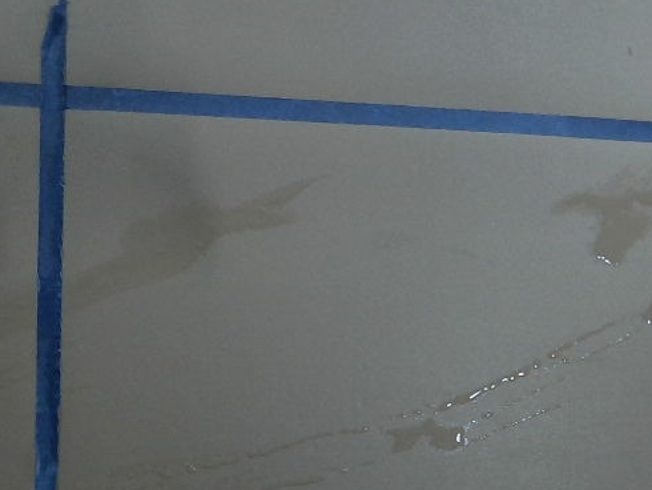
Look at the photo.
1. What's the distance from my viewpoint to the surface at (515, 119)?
29.5 cm
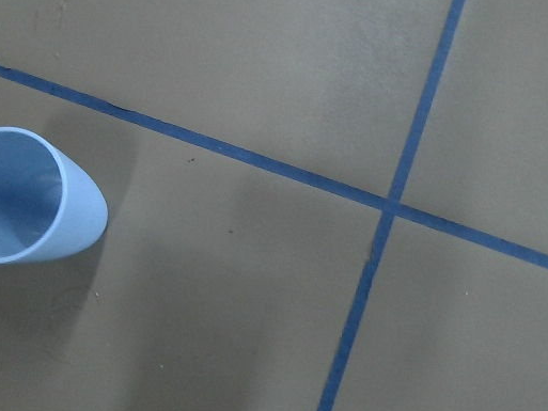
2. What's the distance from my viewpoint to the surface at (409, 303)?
37.4 cm
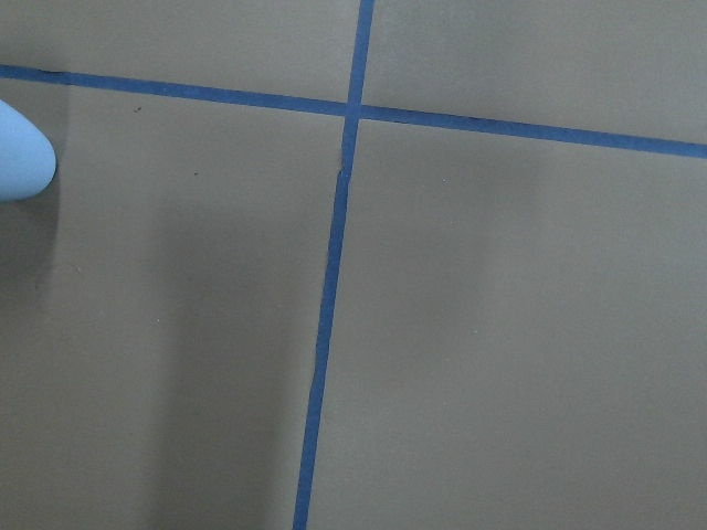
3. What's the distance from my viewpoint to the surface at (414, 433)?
37.5 cm
